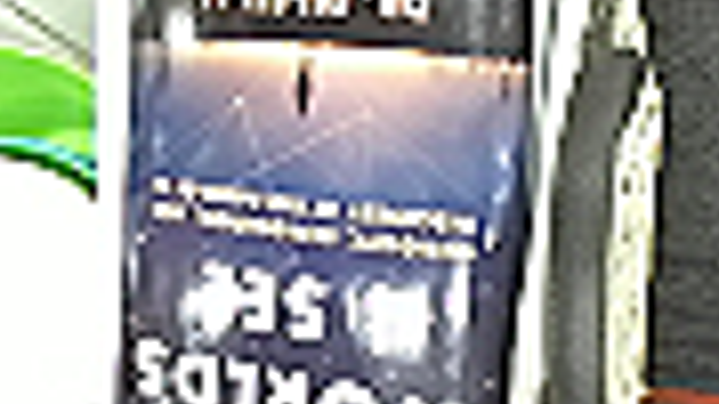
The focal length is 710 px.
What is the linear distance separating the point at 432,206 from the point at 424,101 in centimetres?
3.5

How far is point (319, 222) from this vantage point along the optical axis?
0.825ft

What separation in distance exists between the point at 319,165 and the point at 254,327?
6.6 cm

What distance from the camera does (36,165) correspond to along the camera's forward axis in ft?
1.121

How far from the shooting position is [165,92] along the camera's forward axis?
0.905 ft

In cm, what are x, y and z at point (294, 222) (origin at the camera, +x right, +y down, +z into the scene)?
(-2.2, 0.7, 25.6)

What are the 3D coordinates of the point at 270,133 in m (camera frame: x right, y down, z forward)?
(-0.031, -0.025, 0.255)

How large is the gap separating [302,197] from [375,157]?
3.1cm

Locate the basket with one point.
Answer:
(618, 68)

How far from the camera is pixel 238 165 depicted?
26.3 centimetres

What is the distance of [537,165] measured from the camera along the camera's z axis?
8.98 inches

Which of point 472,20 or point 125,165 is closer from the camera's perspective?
point 472,20

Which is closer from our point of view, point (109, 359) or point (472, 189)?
point (472, 189)

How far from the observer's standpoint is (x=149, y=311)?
29.2cm

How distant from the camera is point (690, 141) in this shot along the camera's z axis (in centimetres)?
36.8

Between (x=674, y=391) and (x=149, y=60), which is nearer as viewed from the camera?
(x=149, y=60)

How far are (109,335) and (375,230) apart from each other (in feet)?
0.440

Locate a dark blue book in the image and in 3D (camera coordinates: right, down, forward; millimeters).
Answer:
(327, 149), at (-11, -18, 247)

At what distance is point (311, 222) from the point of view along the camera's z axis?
9.96 inches
